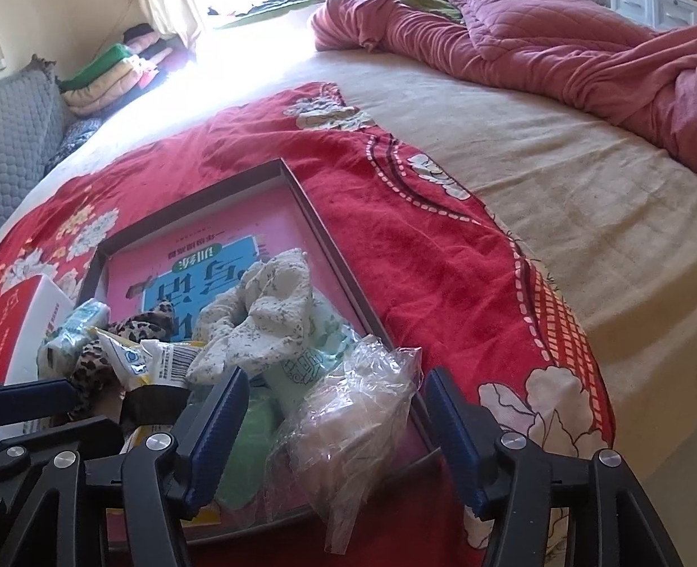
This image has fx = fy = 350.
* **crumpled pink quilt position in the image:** <571, 48>
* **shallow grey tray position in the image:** <313, 211>
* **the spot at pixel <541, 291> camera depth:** 181 millimeters
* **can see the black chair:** no
